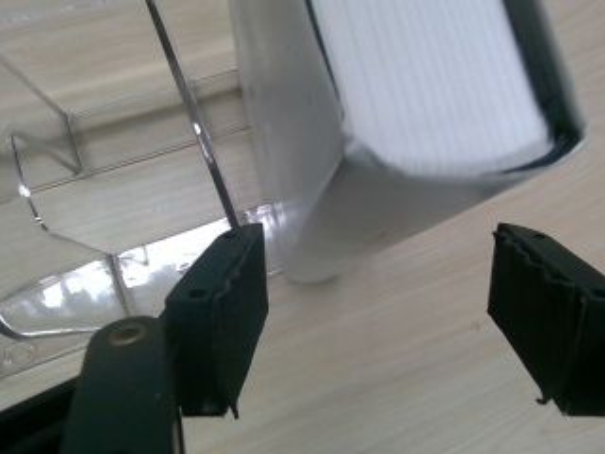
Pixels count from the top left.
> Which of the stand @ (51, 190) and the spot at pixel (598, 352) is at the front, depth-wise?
the spot at pixel (598, 352)
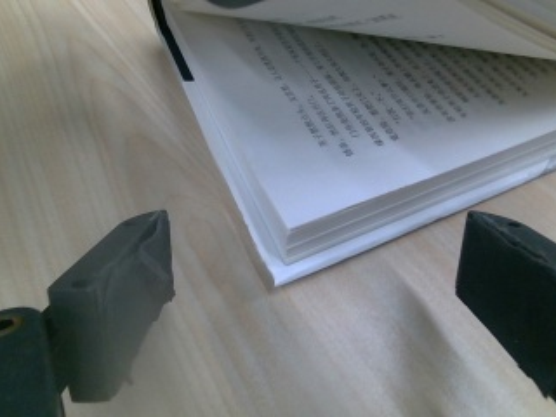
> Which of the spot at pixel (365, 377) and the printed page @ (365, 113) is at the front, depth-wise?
the spot at pixel (365, 377)
